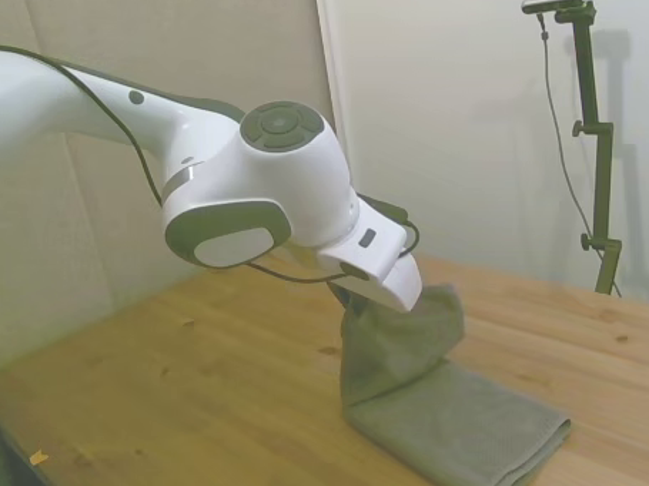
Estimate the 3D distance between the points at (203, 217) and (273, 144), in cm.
8.8
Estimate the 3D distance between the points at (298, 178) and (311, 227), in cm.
7.1
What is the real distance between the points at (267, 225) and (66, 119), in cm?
19.6
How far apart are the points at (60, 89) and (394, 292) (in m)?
0.357
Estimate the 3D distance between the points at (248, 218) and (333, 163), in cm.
8.7
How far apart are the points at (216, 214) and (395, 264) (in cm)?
19.5
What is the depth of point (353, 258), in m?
0.551
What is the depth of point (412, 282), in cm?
59.3
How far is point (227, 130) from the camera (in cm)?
54.9
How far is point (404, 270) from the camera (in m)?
0.578
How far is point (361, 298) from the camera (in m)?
0.695
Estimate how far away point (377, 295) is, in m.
0.617
